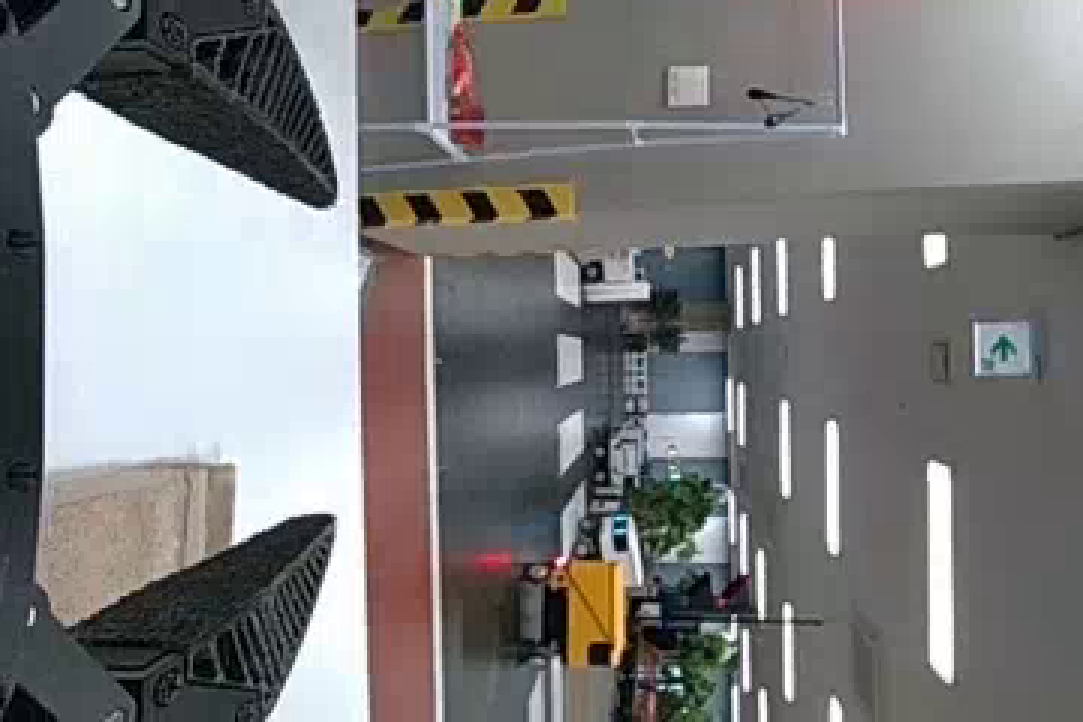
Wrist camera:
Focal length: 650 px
Would a ruler show the white sign as wider than 0.36 meters?
No.
